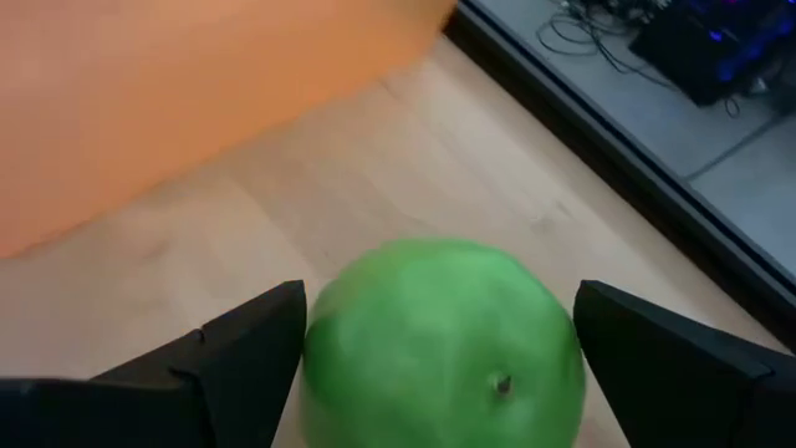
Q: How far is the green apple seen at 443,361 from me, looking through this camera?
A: Maybe 80 millimetres.
